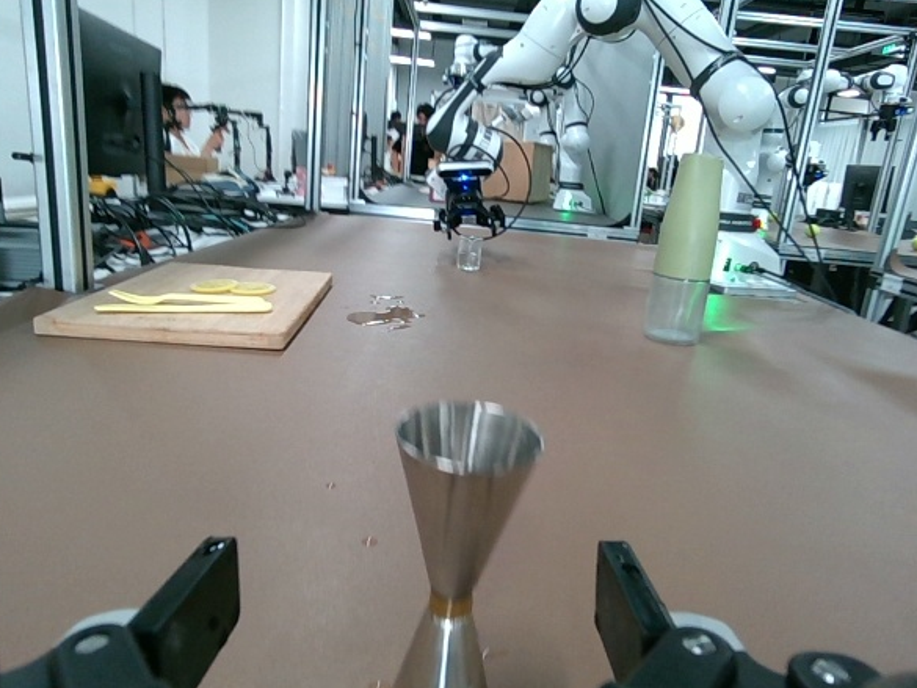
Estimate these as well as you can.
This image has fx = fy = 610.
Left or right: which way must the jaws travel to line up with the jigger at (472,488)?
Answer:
right
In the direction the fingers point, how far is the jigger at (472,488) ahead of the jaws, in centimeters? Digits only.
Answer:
1.5
